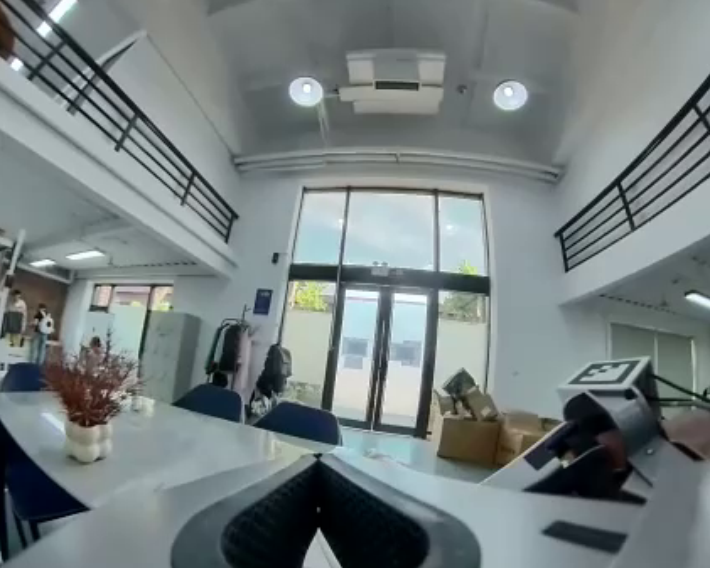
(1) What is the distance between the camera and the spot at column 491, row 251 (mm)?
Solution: Maybe 4367 mm.
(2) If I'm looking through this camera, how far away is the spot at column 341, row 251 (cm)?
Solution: It's about 471.3 cm away.
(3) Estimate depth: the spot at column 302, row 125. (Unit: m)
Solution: Approximately 4.968 m.
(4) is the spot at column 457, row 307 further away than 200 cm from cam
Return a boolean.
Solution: True
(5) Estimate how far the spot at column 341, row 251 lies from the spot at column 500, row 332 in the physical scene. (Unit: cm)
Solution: roughly 302.6 cm
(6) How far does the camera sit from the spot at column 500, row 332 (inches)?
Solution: The depth is 153.4 in.
